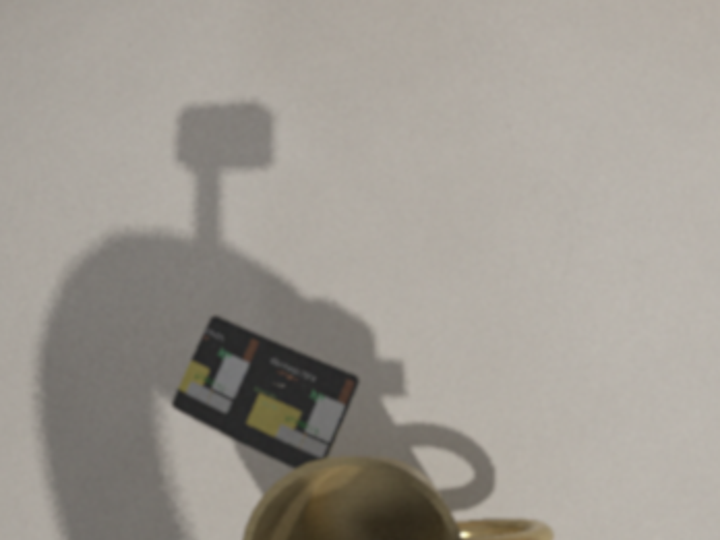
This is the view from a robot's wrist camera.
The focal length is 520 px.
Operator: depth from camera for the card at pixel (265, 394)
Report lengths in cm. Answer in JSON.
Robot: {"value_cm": 25.1}
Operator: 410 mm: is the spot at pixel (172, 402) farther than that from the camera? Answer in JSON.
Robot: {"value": false}
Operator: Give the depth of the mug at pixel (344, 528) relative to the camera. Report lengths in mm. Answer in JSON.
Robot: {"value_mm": 222}
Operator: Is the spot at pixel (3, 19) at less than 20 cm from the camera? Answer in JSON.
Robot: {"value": false}
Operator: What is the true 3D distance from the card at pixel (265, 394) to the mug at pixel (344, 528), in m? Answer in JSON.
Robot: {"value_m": 0.076}
